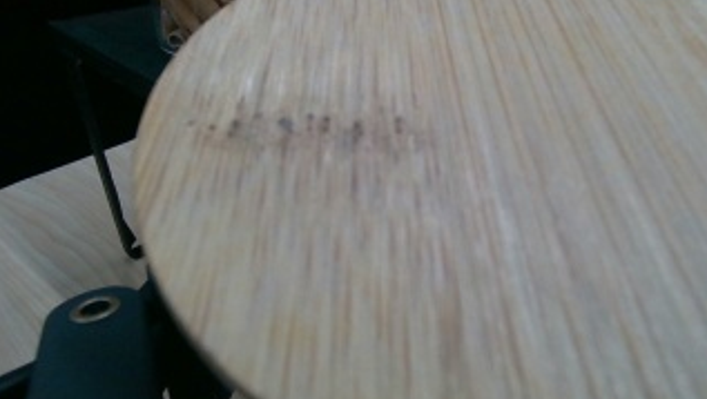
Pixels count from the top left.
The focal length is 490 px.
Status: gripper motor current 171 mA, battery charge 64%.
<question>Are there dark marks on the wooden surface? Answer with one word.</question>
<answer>Yes</answer>
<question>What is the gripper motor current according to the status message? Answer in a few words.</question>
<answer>171 mA</answer>
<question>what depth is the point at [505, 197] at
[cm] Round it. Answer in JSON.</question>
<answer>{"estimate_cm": 6}</answer>
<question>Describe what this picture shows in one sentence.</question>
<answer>A pale, round-edged wooden surface with a row of small dark marks fills most of the view, with a dark part with a metal-ringed hole at the lower left.</answer>
